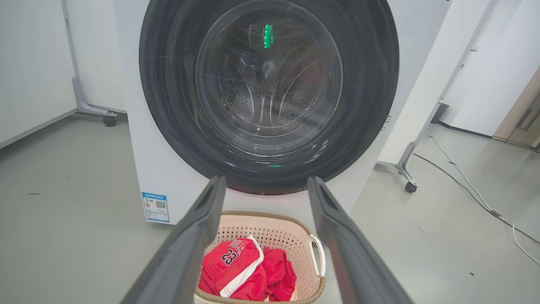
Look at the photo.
the blue label sticker how wide
Close to 6.5 cm.

how far is the basket near (280, 232) from the blue label sticker near (154, 201) in real life
About 34.8 cm apart.

Identify whichever of the blue label sticker and the caster near (409, 187) lies farther from the camera.
The caster, I'd say.

